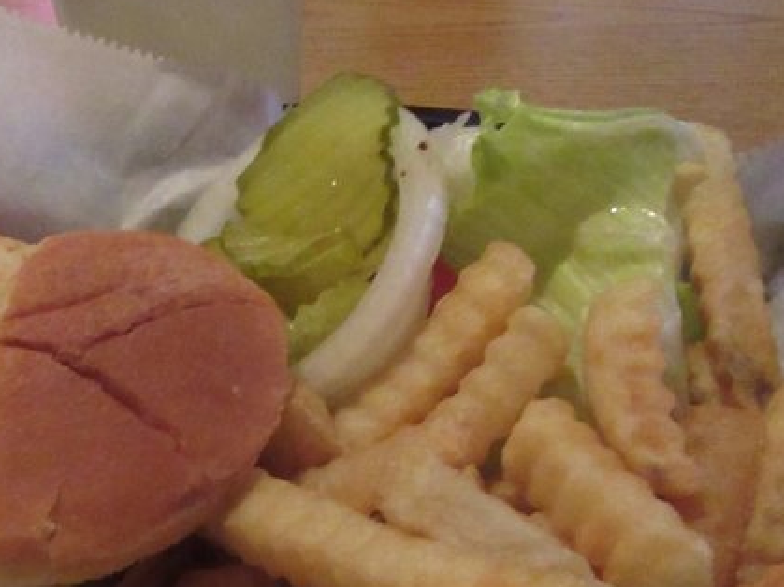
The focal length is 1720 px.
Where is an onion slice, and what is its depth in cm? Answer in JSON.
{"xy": [392, 277], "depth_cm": 36.6}
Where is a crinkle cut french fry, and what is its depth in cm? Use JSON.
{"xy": [412, 578], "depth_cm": 27.3}
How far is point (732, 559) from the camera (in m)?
0.304
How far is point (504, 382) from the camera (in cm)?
32.1
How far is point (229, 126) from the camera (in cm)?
41.7
